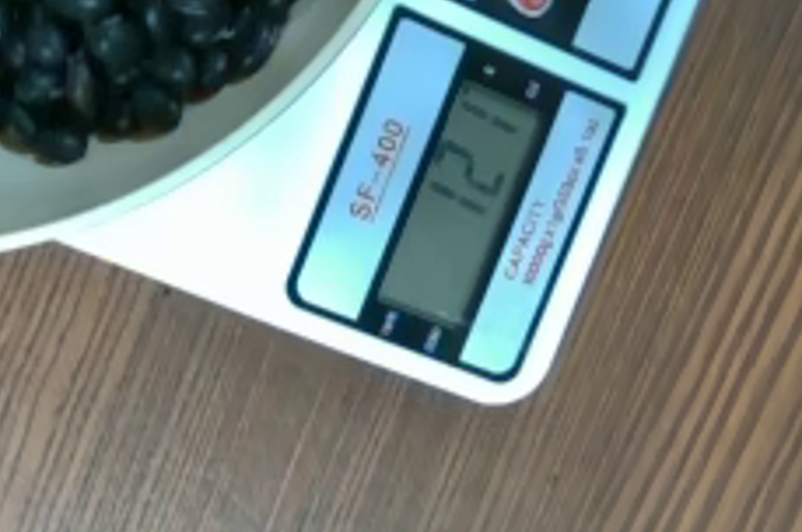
Does a 0.048m opening suffice to grasp the grey display seen at (485, 152) across its width? Answer yes or no.
Yes
Can you tell how far the scale seen at (397, 225) is from the camera (m)?
0.251m
From end to end, how long is the grey display seen at (485, 152) (m)?
0.052m
